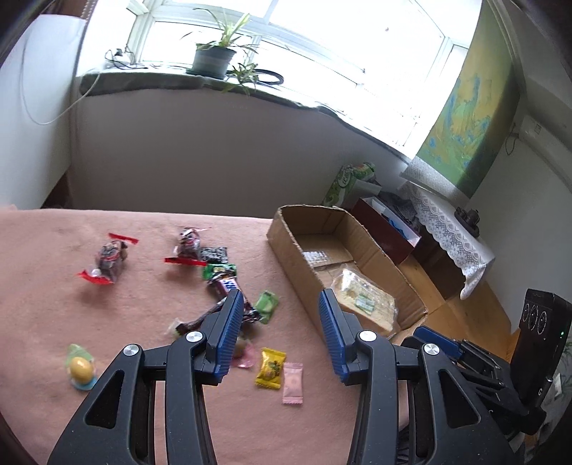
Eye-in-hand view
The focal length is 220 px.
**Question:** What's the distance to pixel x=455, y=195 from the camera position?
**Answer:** 1473 mm

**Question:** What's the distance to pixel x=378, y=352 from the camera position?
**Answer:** 67 mm

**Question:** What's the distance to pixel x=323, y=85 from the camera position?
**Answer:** 1327 mm

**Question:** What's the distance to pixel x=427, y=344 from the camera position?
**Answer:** 65 mm

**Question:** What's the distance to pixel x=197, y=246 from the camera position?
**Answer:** 269 mm

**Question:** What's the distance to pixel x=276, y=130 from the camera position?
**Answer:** 718 mm

